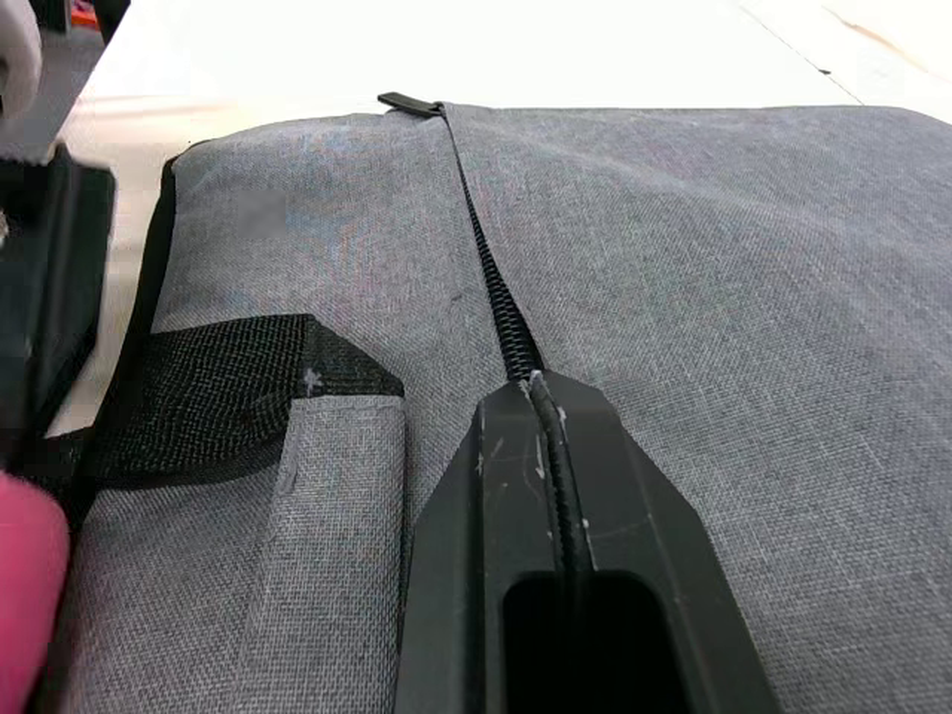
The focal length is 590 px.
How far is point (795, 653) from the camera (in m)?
0.067
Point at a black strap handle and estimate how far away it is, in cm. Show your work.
Location: (240, 403)
Opposite edges: (104, 422), (388, 372)
Apparent size = sqrt((388 - 104)^2 + (422 - 372)^2) = 288 px
Actual size: about 5.0 cm
Distance from the camera = focal length * actual size / apparent size = 590 * 5.0 / 288 = 10.2 cm
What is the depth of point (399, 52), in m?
0.303
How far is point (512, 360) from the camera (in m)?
0.100
